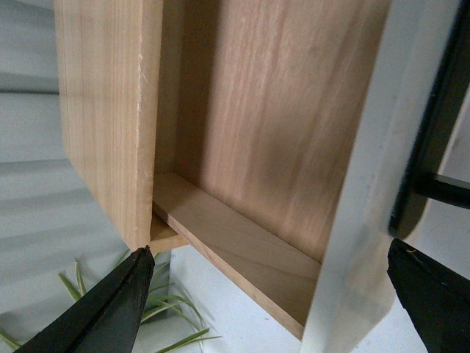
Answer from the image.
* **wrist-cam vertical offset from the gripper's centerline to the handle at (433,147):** Up by 3.2 cm.
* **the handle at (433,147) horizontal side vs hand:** Right.
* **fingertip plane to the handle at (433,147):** 0.8 cm.
